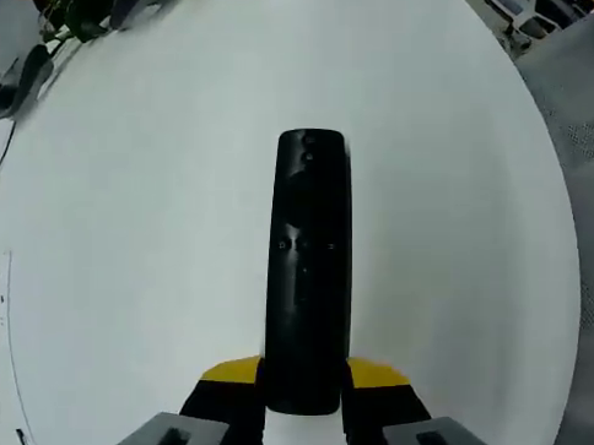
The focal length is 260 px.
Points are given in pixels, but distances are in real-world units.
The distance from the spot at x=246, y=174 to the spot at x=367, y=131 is 3.2 inches.
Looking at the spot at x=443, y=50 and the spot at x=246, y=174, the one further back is the spot at x=443, y=50.
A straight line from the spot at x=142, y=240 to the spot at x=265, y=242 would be 3.3 inches long.
